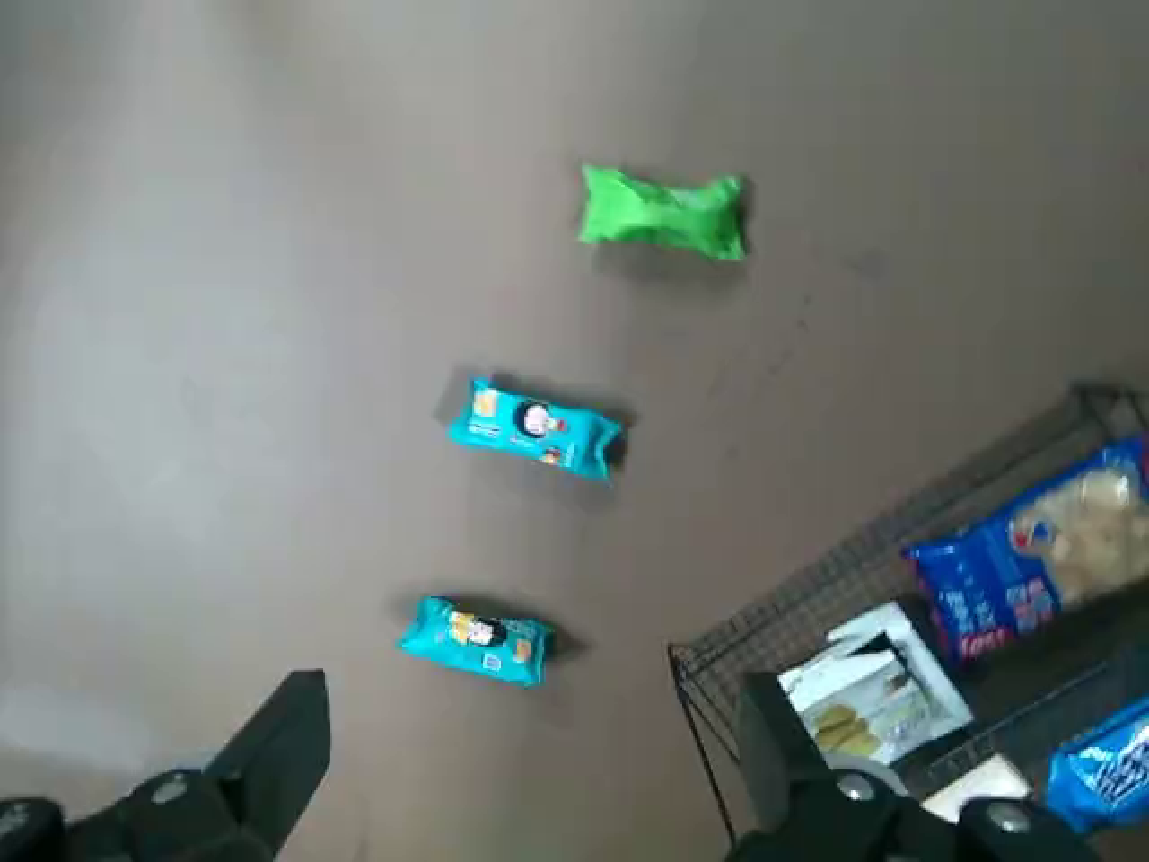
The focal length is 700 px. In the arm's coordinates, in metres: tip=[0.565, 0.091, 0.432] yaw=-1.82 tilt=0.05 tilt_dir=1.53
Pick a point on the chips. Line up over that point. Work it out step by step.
Chips: at (535, 422)
Going straight down, the gripper lands at: (594, 439)
Gap right in the image ≈ -0.046 m
Gap up in the image ≈ 0.014 m
Image right, in the arm's axes = (cos(yaw), sin(yaw)) = (cos(-1.82), sin(-1.82)) = (-0.247, -0.969)
Image up, in the arm's axes = (-sin(yaw), cos(yaw)) = (0.969, -0.247)
Move = gap right × image right + gap up × image up = -0.046 × (-0.247, -0.969) + 0.014 × (0.969, -0.247) = (0.025, 0.041) m
Goal = tip + move = (0.565, 0.091) + (0.025, 0.041) = (0.590, 0.132) m
Length of the move = √(0.025² + 0.041²) = 0.048 m
Lined up already (within 0.02 m)? 0.048 ≥ 0.02, so no
